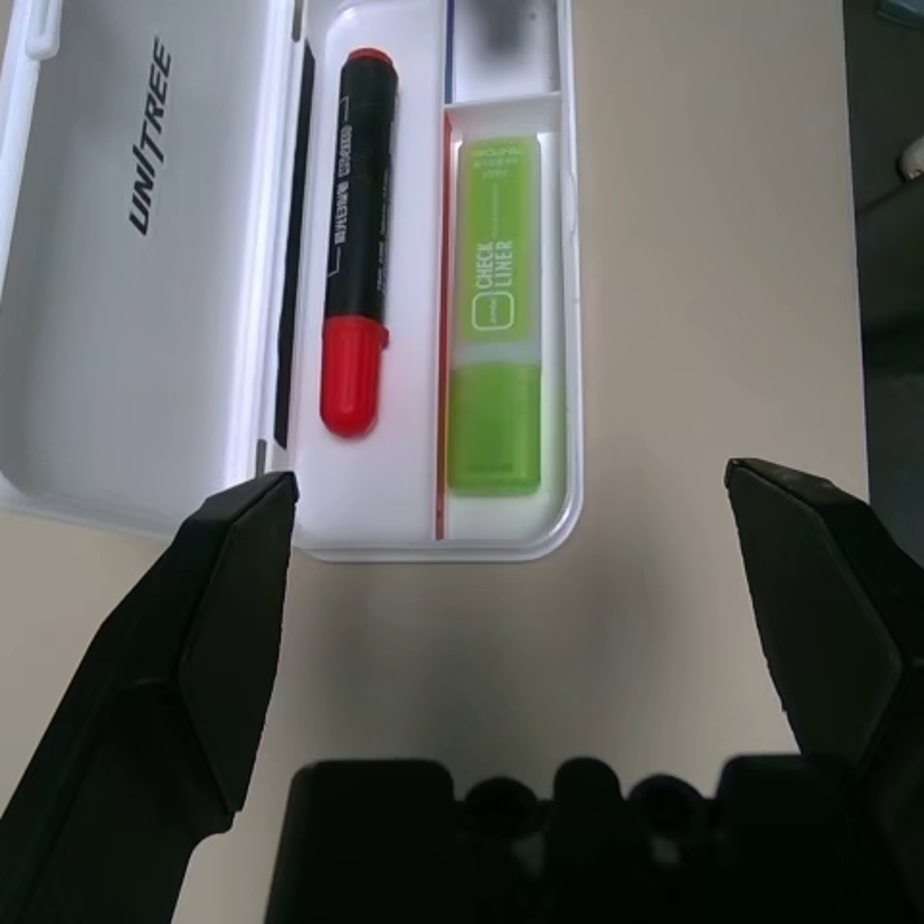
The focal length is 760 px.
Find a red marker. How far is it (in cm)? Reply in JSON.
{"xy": [355, 335], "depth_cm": 21.6}
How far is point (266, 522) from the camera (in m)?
0.11
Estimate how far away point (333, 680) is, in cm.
20.8
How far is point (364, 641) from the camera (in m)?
0.21
